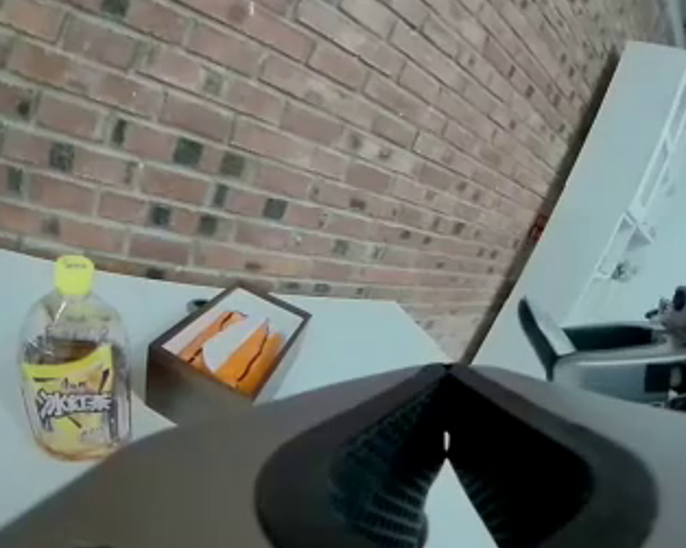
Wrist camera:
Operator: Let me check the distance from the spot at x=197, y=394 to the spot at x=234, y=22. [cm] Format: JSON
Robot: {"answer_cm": 51.2}
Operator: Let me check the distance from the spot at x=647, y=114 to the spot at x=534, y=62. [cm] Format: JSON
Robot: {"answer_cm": 50.5}
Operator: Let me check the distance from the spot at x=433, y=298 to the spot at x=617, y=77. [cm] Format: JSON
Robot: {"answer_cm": 108.7}
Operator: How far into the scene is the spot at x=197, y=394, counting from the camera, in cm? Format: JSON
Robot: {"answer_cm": 36.2}
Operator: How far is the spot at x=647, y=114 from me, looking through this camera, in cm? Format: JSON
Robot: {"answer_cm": 70.9}
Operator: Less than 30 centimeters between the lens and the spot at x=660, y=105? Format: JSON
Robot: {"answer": false}
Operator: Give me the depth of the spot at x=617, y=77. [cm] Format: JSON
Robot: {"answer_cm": 77.9}
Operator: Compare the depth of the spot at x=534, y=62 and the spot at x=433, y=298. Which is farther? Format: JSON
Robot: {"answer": "spot at x=433, y=298"}
